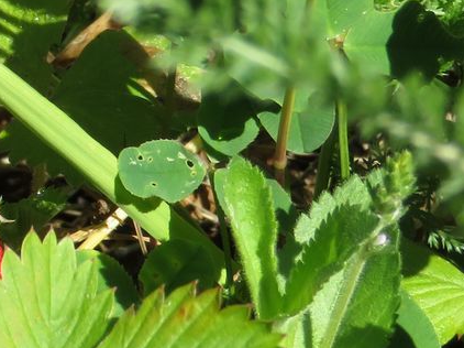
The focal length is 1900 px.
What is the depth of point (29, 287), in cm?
27.4
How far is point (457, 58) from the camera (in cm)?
30.2
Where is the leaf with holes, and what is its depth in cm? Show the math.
Position in the image: (159, 171)
Endpoints: (119, 166), (203, 173)
Apparent size = √((203 - 119)² + (173 - 166)²) = 84 px
Actual size ≈ 1.3 cm
Distance from the camera = focal length · actual size / apparent size = 1900 · 1.3 / 84 = 29.4 cm
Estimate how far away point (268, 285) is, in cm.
28.1
